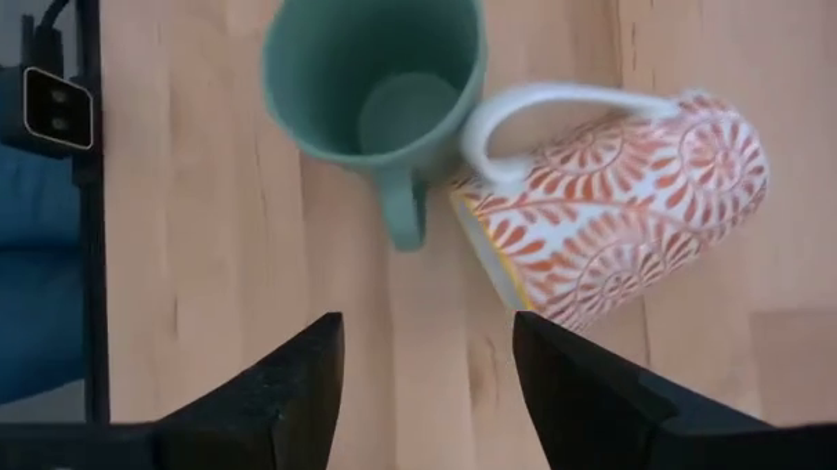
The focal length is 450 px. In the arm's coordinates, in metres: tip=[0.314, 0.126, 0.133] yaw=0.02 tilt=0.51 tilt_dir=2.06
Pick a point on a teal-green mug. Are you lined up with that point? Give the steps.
Teal-green mug: at (374, 83)
Spot straight below the gripper: (475, 305)
Error right in the picture ≈ -0.053 m
Error up in the picture ≈ 0.124 m
Picture right, in the arm's axes = (cos(yaw), sin(yaw)) = (cos(0.02), sin(0.02)) = (1.000, 0.020)
Picture up, in the arm's axes = (-sin(yaw), cos(yaw)) = (-0.020, 1.000)
Move = error right × picture right + error up × picture up = -0.053 × (1.000, 0.020) + 0.124 × (-0.020, 1.000) = (-0.055, 0.123) m
Goal = tip + move = (0.314, 0.126) + (-0.055, 0.123) = (0.259, 0.249) m
Distance to move = √((-0.055)² + 0.123²) = 0.135 m
Lined up (within 0.02 m)? 0.135 ≥ 0.02, so no
